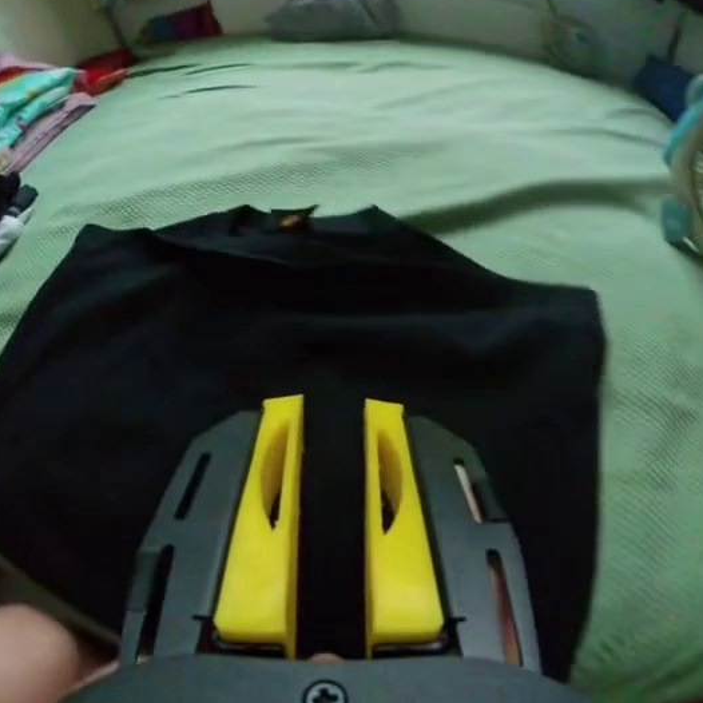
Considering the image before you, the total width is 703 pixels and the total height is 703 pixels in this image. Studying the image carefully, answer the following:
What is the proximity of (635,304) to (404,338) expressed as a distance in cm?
25.7

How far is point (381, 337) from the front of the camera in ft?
0.976

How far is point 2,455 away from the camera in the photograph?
25.0 centimetres

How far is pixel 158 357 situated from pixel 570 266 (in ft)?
1.323

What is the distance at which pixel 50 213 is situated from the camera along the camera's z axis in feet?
1.490

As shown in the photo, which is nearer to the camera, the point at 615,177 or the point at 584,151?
the point at 615,177

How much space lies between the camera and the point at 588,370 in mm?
263

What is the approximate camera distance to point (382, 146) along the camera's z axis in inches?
19.24

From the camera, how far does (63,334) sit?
31.5 centimetres

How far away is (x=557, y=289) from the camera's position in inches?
12.11

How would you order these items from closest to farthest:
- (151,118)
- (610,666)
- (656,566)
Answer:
(610,666), (656,566), (151,118)

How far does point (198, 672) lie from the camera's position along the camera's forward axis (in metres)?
0.038

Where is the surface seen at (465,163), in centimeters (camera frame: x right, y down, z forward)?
(15.2, -25.5, 46.9)

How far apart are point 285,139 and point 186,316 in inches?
13.61

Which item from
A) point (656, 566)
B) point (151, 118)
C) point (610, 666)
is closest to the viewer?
point (610, 666)

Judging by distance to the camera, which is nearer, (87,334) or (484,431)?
(484,431)

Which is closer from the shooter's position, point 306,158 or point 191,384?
point 191,384

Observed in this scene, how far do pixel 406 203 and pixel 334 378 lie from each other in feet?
0.735

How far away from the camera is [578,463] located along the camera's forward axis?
0.772 ft

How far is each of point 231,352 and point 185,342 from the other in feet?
0.153

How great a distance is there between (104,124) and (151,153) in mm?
356

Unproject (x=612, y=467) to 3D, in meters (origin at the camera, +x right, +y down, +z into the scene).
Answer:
(0.202, 0.079, 0.239)

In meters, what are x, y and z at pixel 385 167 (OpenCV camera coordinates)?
(0.045, -0.238, 0.463)
